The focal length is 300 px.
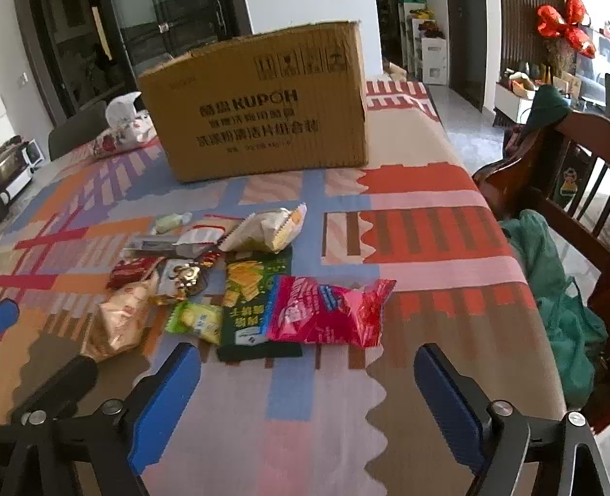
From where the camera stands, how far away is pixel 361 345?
0.475 feet

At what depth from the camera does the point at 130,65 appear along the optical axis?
4.300 ft

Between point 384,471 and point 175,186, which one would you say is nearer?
point 384,471

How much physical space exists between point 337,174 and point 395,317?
0.17 meters

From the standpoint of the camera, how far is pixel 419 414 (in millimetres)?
132

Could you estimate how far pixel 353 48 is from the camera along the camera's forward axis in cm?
21.5

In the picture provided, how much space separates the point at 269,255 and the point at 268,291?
37mm

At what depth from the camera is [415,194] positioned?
26.0 centimetres

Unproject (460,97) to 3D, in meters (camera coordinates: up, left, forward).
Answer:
(1.631, -1.653, 2.578)

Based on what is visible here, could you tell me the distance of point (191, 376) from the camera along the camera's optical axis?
0.326 ft

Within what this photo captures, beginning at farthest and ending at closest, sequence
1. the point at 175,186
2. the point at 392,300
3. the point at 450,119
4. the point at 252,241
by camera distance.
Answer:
the point at 450,119, the point at 175,186, the point at 252,241, the point at 392,300

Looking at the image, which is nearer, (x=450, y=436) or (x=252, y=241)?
(x=450, y=436)

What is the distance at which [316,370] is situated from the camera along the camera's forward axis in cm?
16.1

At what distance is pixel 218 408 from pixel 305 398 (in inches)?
2.04

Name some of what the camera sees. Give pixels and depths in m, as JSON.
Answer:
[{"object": "patterned cloth", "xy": [424, 226], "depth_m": 0.229}, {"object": "open cardboard box", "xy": [254, 106], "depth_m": 0.266}, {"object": "gold bag", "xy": [122, 318], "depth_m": 0.169}, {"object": "floral tissue pack", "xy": [124, 129], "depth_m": 0.492}, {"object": "small green packet", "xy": [197, 321], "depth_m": 0.183}, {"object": "dark green packet", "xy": [254, 299], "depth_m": 0.191}]

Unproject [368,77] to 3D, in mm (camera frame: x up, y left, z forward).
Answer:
(414, -153, 627)

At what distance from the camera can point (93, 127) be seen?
836 mm

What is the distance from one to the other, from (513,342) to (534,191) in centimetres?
38.7
